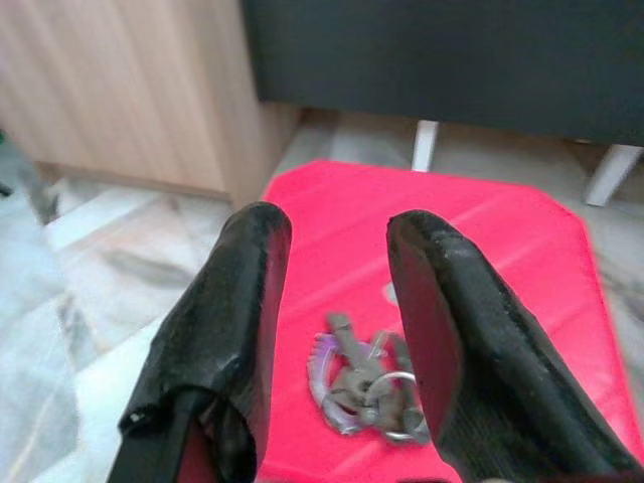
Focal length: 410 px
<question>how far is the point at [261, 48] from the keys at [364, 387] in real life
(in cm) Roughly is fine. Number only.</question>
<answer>74</answer>
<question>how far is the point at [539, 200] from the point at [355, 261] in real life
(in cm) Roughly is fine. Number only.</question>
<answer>17</answer>
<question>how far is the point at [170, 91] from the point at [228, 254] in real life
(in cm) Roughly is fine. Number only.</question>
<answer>74</answer>
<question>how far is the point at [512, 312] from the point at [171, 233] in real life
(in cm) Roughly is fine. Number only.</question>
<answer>94</answer>
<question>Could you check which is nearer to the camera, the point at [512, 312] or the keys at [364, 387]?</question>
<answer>point at [512, 312]</answer>
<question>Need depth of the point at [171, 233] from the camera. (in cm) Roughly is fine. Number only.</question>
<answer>93</answer>
